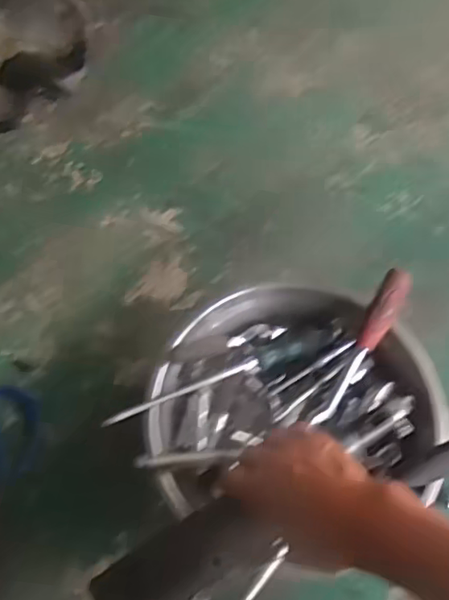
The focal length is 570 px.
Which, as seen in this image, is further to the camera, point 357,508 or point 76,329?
point 76,329

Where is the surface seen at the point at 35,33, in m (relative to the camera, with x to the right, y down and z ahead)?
(-0.293, -0.414, 0.864)

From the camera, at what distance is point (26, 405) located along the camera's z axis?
62.3 cm

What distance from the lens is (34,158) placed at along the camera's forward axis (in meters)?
0.766

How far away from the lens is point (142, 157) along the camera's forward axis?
774 mm

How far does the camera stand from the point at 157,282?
68.6cm

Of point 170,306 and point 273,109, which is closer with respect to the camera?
point 170,306

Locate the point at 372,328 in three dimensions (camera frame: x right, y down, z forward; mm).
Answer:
(147, 27, 571)

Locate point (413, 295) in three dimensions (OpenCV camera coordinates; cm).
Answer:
(21.2, -0.7, 64.4)

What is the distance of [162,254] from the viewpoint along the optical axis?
2.316ft

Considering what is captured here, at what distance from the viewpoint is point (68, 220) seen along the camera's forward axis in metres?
0.723

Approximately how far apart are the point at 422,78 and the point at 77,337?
640mm

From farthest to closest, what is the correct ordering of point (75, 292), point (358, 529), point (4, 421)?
point (75, 292) → point (4, 421) → point (358, 529)

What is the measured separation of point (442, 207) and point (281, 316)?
260mm

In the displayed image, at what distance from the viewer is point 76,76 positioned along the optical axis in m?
0.809

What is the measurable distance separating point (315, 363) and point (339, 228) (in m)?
0.179

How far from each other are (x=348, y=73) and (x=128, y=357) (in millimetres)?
552

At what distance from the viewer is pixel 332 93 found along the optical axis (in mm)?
830

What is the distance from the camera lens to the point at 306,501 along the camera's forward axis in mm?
417

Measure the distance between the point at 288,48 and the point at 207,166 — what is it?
0.262 meters

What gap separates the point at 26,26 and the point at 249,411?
0.693 meters

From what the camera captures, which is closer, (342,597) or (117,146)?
(342,597)

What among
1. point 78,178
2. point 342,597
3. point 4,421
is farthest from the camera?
point 78,178
